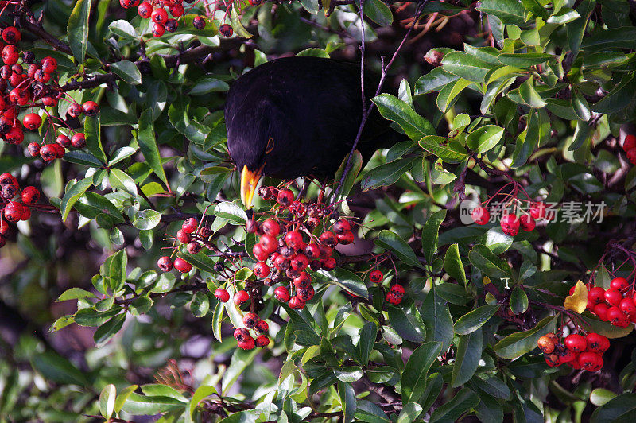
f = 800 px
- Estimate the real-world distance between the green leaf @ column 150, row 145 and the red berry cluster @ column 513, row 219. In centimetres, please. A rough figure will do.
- Approx. 25 centimetres
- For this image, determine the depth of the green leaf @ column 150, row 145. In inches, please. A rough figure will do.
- Approx. 22 inches
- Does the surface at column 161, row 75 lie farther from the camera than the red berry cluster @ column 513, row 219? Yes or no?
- Yes
